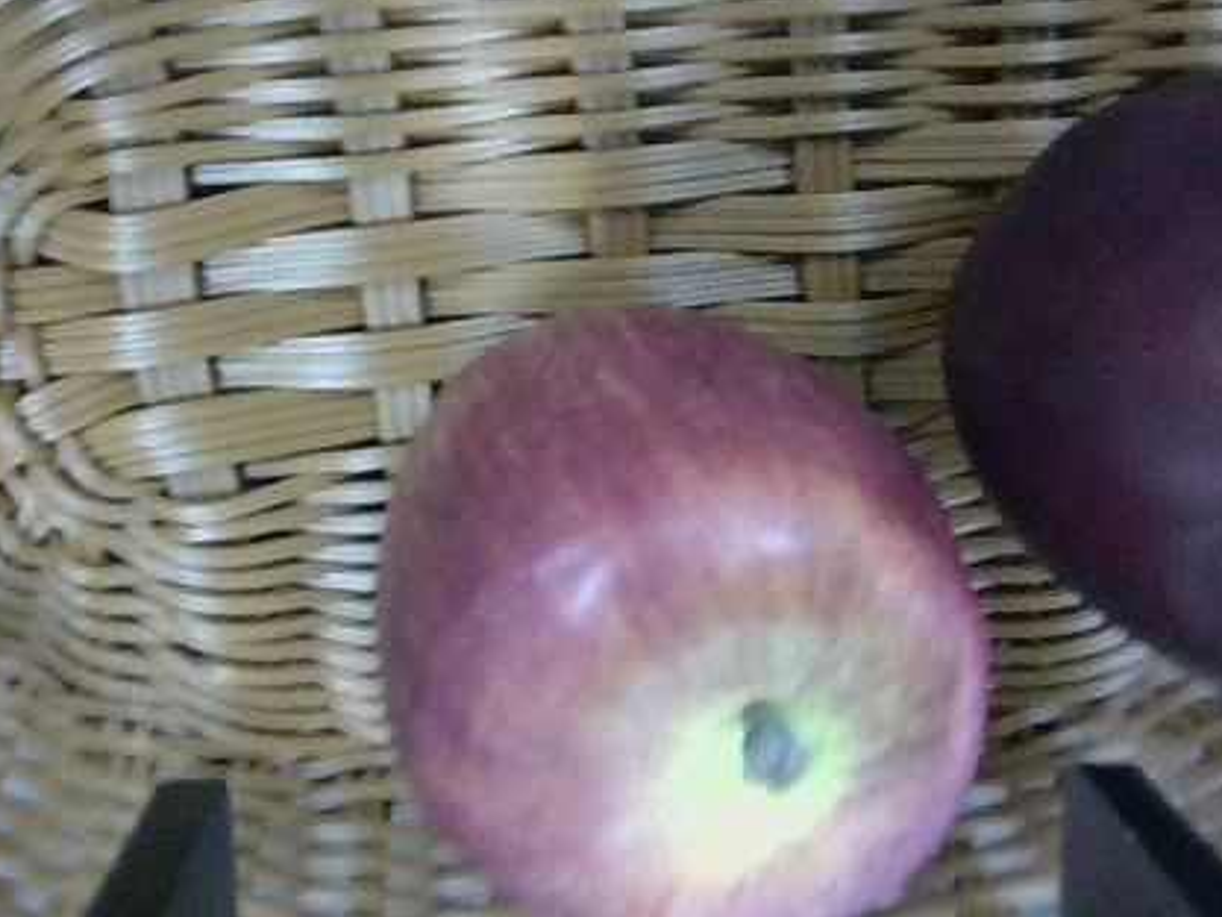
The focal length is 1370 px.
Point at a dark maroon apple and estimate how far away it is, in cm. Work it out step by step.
Position in the image: (685, 639)
Opposite edges: (380, 636), (985, 636)
Span in the image = 985 - 380 = 605 px
Actual span ≈ 7.2 cm
Distance = focal length · actual span / span in the image = 1370 · 7.2 / 605 = 16.3 cm
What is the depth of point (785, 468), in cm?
15.4
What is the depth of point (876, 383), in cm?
21.4
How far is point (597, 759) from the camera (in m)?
0.151
